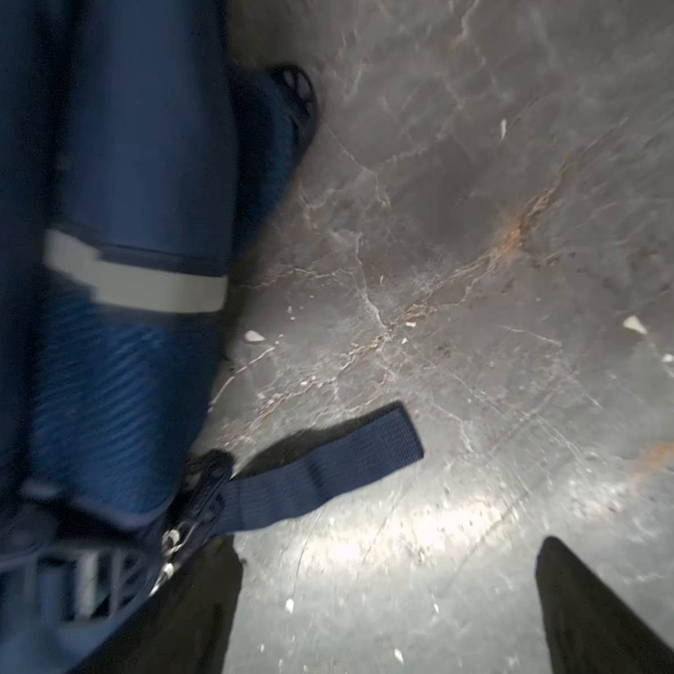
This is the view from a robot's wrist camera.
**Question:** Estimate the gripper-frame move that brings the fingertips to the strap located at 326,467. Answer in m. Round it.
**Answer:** 0.03m to the left / 0.04m down / 0.07m forward

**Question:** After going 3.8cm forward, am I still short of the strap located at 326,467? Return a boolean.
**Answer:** true

